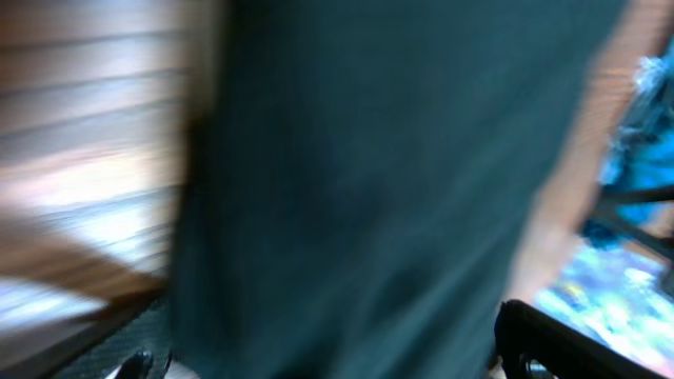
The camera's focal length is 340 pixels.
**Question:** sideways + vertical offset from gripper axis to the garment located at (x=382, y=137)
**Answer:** 1.5 cm right / 3.9 cm up

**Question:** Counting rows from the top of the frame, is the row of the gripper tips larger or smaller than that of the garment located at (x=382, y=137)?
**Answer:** larger

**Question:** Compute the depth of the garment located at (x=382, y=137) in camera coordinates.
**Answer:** approx. 11.1 cm

